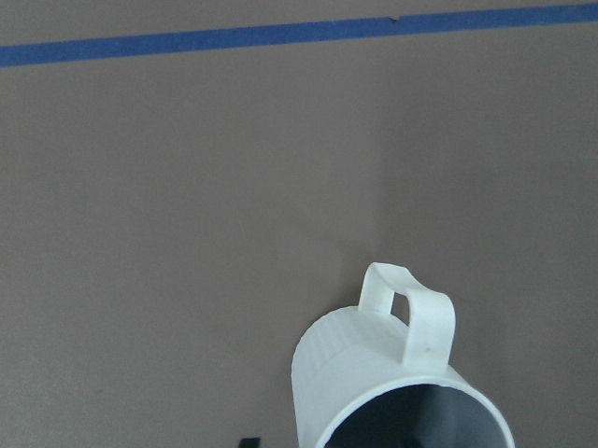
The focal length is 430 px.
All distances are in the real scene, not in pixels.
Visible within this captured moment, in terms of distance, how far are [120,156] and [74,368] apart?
0.12 m

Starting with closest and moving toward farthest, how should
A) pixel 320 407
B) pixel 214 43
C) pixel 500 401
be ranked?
1. pixel 320 407
2. pixel 214 43
3. pixel 500 401

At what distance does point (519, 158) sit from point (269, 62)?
5.98 inches

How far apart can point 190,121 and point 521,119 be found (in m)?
0.19

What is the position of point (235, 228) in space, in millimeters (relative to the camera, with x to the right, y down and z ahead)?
(-35, 1, 241)

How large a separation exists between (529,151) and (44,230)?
273 millimetres

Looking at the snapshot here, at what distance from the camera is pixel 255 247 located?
0.24 metres

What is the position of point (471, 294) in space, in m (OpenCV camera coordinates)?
(0.102, 0.041, 0.259)

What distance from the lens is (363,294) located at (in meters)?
0.24

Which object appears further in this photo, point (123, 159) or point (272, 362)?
point (272, 362)

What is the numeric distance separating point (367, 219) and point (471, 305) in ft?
0.27

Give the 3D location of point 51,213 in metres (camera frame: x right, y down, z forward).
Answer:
(-0.131, -0.007, 0.230)

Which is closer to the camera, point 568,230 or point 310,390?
point 310,390

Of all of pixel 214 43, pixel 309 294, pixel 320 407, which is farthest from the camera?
pixel 309 294

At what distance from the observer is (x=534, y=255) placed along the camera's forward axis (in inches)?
10.21

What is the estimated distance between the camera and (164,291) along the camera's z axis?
0.24 m

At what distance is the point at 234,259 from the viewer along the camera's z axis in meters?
0.24

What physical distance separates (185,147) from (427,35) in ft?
0.47

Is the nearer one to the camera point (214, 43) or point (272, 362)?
point (214, 43)

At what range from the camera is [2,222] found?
22.8cm

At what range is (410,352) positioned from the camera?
16.9 centimetres

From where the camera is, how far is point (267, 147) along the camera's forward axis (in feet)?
0.78

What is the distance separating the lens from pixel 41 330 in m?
0.24
